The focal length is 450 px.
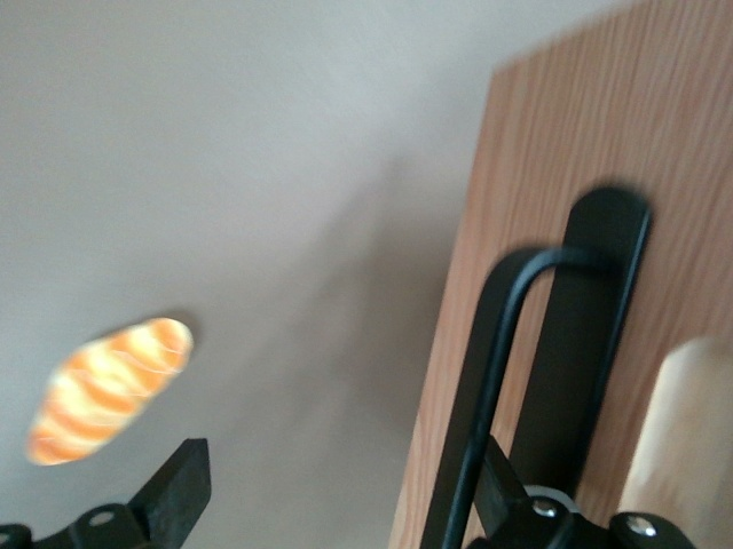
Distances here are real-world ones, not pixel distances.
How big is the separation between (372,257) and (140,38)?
234 mm

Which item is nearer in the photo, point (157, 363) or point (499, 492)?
point (499, 492)

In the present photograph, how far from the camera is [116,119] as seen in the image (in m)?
0.315

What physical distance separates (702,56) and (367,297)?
29.7cm

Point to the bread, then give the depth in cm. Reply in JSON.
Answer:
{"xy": [109, 390], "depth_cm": 32.4}

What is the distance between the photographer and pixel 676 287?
0.359 ft

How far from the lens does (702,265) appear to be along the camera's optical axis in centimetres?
10.5

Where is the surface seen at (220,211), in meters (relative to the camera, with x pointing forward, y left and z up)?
(0.344, 0.116, 0.054)

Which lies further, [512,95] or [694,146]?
[512,95]

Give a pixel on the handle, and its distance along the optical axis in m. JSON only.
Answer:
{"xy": [493, 379], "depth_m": 0.112}

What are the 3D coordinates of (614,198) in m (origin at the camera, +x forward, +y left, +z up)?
(0.127, -0.070, 0.024)

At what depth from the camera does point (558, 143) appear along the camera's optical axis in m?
0.158

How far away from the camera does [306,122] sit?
34.7 centimetres

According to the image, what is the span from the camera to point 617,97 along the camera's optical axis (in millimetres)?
135

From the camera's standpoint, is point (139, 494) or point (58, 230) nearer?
point (139, 494)

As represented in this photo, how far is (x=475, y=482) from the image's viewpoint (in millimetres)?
121

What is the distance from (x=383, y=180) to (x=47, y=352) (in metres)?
0.292

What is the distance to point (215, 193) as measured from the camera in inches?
13.41

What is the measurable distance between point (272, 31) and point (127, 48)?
10.1 centimetres
